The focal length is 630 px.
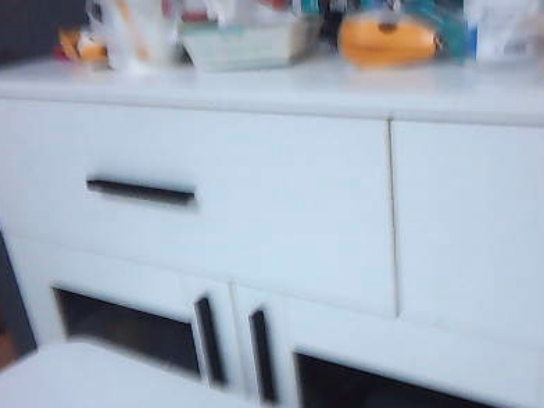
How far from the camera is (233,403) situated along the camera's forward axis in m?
0.677

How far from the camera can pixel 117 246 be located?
31.13 inches

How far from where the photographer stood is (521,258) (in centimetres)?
49.0

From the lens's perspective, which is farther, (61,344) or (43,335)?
(43,335)

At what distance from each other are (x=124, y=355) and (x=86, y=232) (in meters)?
0.161

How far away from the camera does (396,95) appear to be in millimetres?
506

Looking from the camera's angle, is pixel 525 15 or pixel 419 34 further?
pixel 419 34

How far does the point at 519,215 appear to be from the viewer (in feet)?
1.568

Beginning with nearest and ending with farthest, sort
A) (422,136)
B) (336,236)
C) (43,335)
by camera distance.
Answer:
(422,136)
(336,236)
(43,335)

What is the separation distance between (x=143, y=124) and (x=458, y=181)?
346 millimetres

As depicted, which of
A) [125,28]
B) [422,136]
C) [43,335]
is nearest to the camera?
[422,136]

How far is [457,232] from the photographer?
51.4cm

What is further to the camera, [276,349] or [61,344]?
[61,344]

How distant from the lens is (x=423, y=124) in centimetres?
49.8

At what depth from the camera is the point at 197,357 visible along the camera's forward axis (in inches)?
30.70

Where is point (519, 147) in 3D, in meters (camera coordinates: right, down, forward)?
(0.184, -0.042, 0.460)

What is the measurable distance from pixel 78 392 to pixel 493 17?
58.7 centimetres

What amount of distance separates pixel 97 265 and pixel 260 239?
28.1 cm

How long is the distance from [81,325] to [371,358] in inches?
18.51

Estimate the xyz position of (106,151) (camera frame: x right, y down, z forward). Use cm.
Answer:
(-18.6, -5.8, 73.5)

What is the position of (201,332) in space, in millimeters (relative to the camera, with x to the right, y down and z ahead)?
(-81, 150, 738)

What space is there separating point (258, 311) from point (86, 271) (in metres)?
0.286

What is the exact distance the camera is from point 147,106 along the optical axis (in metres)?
0.670
